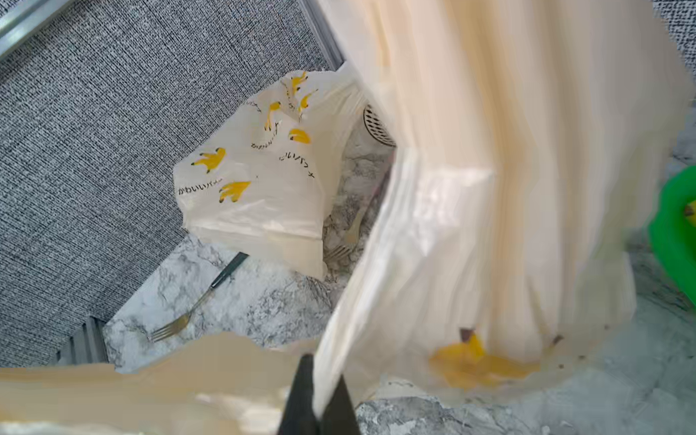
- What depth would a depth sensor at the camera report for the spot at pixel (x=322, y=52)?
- 0.792m
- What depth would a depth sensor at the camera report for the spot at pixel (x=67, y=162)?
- 0.527m
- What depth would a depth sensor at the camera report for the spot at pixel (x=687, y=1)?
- 0.359m
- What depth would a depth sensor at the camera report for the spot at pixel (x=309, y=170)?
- 0.438m
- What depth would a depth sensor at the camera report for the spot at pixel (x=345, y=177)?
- 0.562m
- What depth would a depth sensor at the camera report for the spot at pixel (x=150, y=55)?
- 0.550m
